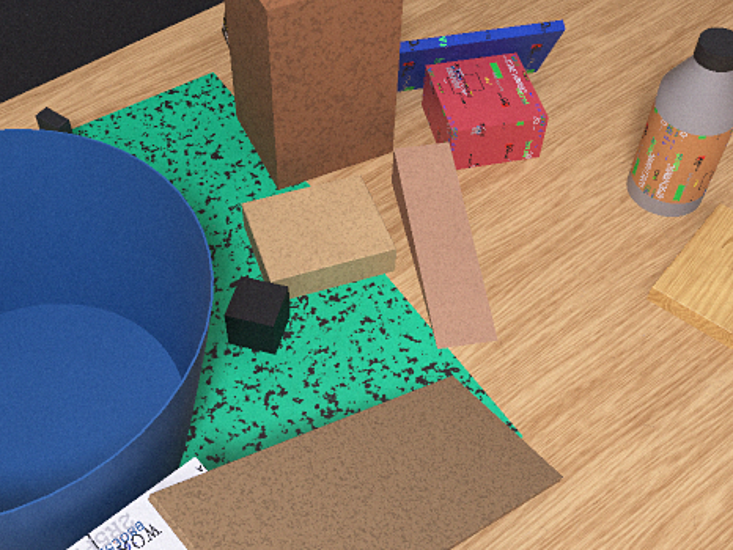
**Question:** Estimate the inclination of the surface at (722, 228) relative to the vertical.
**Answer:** 90 deg

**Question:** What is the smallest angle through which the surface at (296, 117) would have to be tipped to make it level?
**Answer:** 90 deg

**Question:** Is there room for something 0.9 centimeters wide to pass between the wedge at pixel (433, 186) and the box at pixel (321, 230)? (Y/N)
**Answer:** Y

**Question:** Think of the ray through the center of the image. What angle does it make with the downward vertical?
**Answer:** 38 deg

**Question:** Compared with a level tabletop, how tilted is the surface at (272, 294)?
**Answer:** 0 deg

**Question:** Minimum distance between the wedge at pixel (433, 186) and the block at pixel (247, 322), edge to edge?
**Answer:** 9.4 centimeters

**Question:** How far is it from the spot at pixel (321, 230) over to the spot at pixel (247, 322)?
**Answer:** 9.5 centimeters

